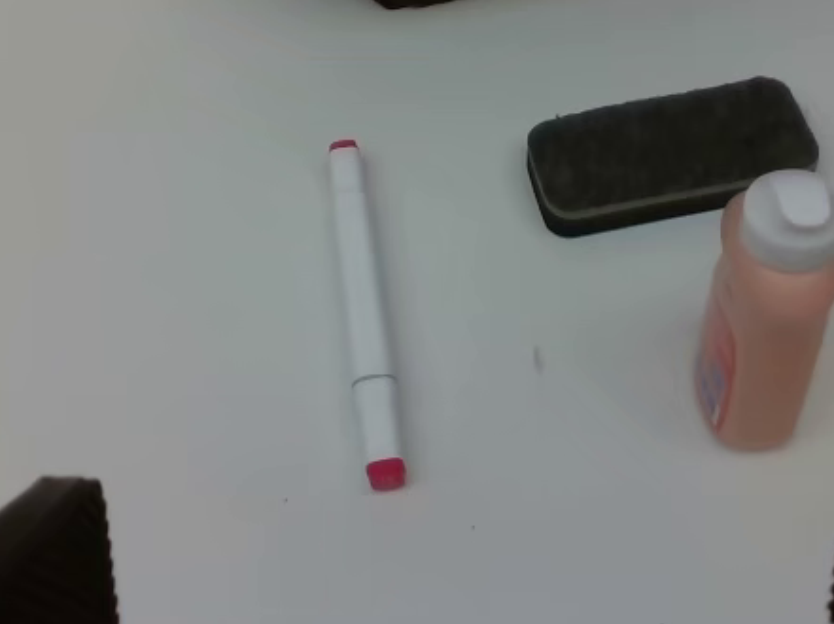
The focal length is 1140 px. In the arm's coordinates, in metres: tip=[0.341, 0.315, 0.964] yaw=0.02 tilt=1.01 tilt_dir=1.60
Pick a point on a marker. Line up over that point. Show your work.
Marker: at (364, 318)
Going straight down, the gripper lands: below the picture
Error right in the picture: about -0.035 m
Error up in the picture: about 0.166 m
Picture right, in the arm's axes = (cos(yaw), sin(yaw)) = (cos(0.02), sin(0.02)) = (1.000, 0.020)
Picture up, in the arm's axes = (-sin(yaw), cos(yaw)) = (-0.020, 1.000)
Move = error right * picture right + error up * picture up = -0.035 * (1.000, 0.020) + 0.166 * (-0.020, 1.000) = (-0.038, 0.165) m
Target = tip + move = (0.341, 0.315) + (-0.038, 0.165) = (0.303, 0.480) m
Length of the move = sqrt((-0.038)^2 + 0.165^2) = 0.169 m
Lined up already (within 0.02 m)? 0.169 >= 0.02, so no
